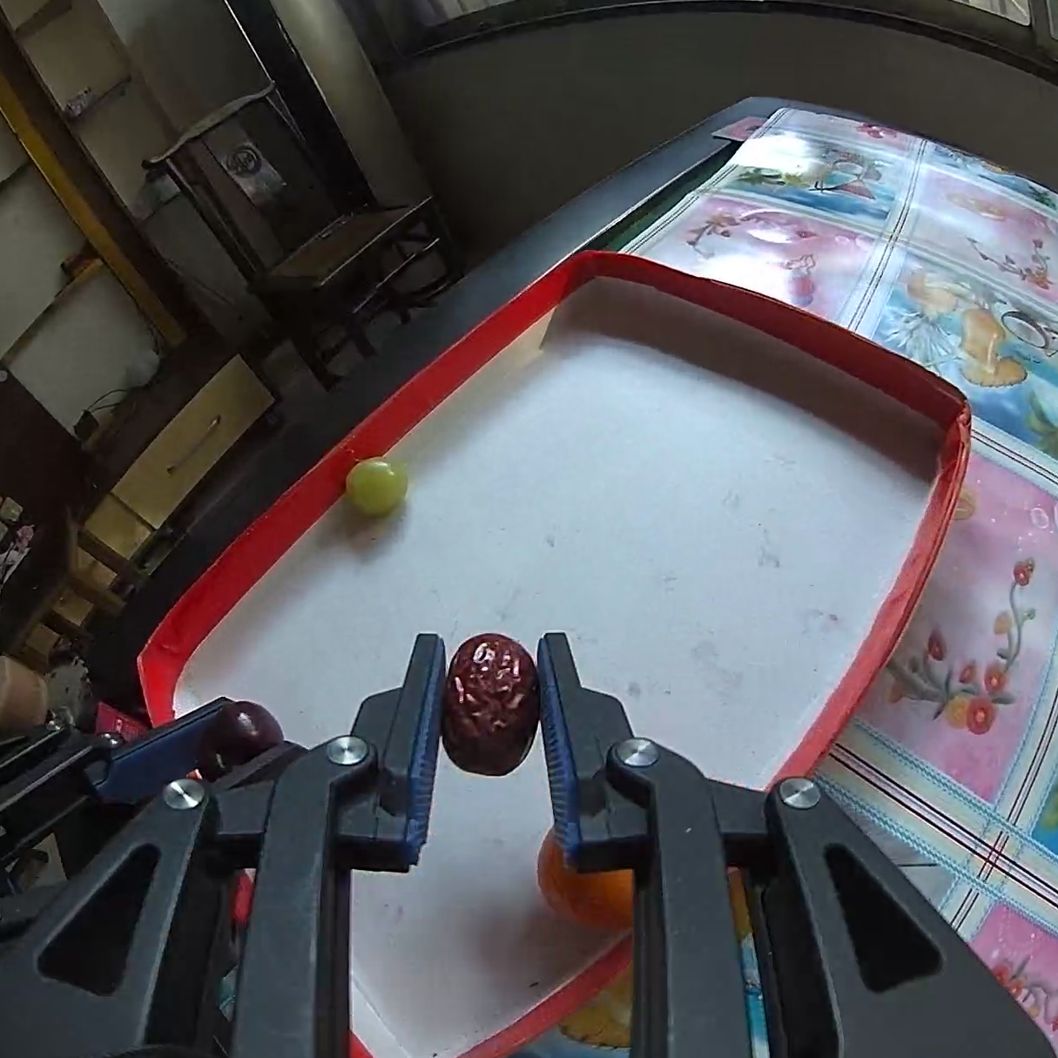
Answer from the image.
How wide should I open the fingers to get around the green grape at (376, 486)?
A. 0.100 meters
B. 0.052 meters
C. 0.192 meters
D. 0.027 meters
D

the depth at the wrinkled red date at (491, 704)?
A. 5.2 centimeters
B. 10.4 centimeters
B

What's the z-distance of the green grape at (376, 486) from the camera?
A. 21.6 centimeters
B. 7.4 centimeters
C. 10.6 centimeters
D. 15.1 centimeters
A

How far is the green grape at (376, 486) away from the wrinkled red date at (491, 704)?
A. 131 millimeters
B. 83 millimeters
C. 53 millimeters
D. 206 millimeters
A

